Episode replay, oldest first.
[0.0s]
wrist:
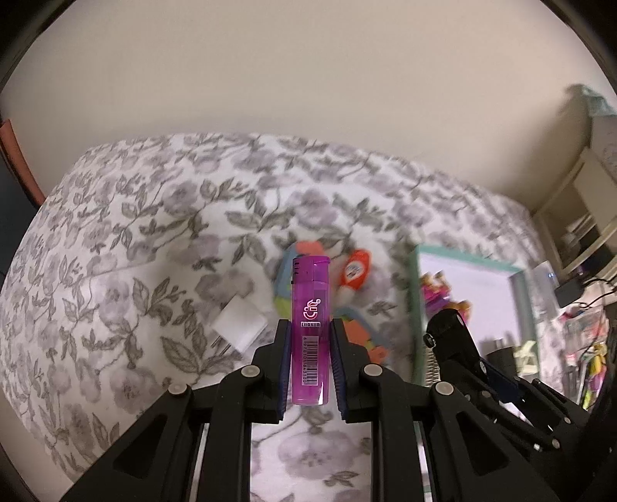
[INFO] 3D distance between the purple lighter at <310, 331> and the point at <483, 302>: 297 millimeters.
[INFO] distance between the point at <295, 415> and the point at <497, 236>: 451 millimeters.
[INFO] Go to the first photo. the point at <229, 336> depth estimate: 208 millimeters.
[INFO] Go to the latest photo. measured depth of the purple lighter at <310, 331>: 117 millimeters.
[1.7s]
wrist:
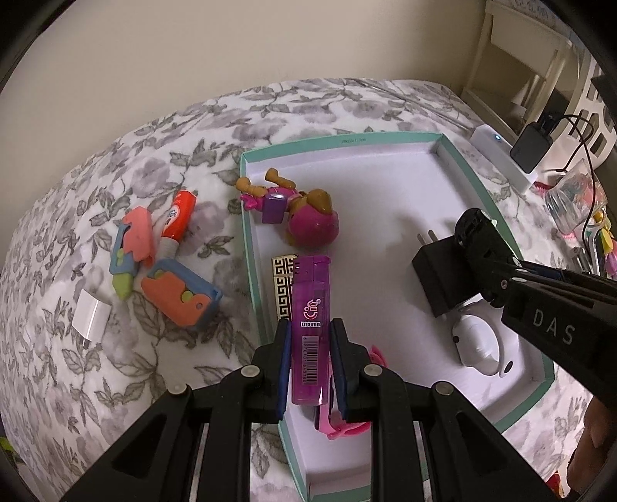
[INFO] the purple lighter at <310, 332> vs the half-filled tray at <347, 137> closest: The purple lighter.
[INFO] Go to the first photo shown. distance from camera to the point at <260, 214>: 309 millimeters.
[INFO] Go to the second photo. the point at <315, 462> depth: 125 millimeters.
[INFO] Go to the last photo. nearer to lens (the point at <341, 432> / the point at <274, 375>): The point at <274, 375>.
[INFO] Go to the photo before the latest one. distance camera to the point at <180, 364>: 210 millimeters.
